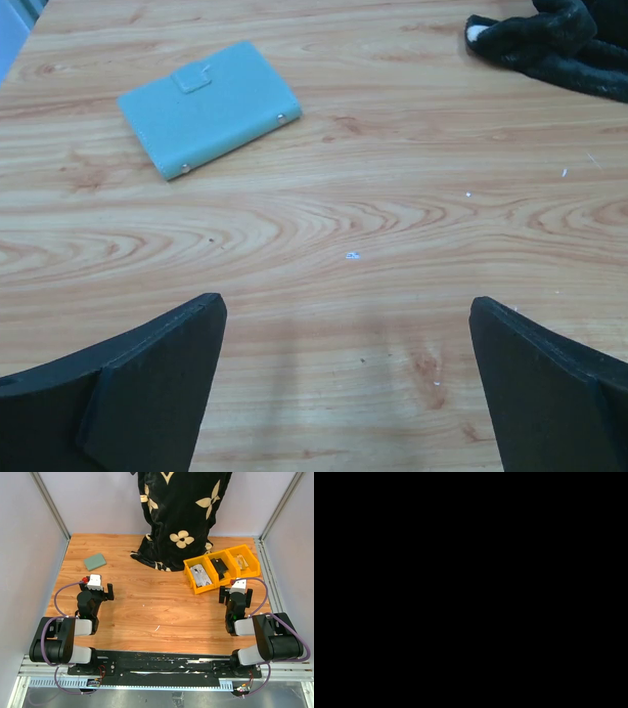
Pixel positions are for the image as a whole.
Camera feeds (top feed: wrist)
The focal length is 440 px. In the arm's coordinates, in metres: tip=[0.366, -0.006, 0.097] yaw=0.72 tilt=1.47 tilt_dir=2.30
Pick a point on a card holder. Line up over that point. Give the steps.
Card holder: at (209, 108)
Where the gripper would land: (357, 379)
Offset right in the picture ≈ -0.099 m
Offset up in the picture ≈ 0.173 m
Picture right, in the arm's axes = (cos(yaw), sin(yaw)) = (cos(0.72), sin(0.72)) = (0.752, 0.659)
Picture up, in the arm's axes = (-sin(yaw), cos(yaw)) = (-0.659, 0.752)
Move = offset right × picture right + offset up × picture up = -0.099 × (0.752, 0.659) + 0.173 × (-0.659, 0.752) = (-0.188, 0.065) m
Goal = tip + move = (0.366, -0.006) + (-0.188, 0.065) = (0.178, 0.059) m
Length of the move = √((-0.188)² + 0.065²) = 0.199 m
Lined up to begin with (within 0.02 m)? 0.199 ≥ 0.02, so no
